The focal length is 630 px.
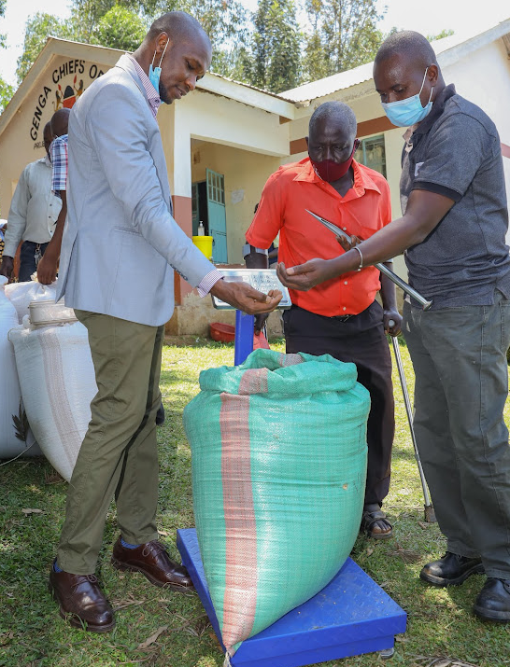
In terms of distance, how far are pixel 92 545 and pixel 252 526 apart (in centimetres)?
65

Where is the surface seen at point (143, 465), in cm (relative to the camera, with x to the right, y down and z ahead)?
(-43, 52, 245)

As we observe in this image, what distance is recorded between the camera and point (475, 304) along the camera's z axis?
2.17 metres

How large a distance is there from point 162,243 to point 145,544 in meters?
1.21

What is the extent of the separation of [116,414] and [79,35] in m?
28.0

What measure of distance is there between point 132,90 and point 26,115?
11.9 metres

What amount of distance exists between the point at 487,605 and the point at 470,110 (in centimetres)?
170

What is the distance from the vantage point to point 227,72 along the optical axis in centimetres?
2857

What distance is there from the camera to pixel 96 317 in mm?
2145

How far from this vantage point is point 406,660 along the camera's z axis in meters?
2.01

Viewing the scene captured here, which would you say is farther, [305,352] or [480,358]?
[305,352]

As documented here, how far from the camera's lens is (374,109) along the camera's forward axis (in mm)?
9579

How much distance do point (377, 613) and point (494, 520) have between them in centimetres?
59

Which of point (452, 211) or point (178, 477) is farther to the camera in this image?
point (178, 477)

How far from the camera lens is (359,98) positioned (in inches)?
373

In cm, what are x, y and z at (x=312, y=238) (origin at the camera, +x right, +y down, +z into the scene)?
(25, -42, 278)

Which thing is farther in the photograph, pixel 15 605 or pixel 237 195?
pixel 237 195

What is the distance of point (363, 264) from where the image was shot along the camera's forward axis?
2.22 m

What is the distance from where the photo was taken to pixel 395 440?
4464mm

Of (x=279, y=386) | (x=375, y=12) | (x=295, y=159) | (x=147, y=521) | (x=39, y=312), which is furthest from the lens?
(x=375, y=12)

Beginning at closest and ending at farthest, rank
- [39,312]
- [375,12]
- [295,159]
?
[39,312] < [295,159] < [375,12]

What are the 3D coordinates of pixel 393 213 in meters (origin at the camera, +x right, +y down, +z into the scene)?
(2.15, -1.86, 9.74)

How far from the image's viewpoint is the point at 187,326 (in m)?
8.88
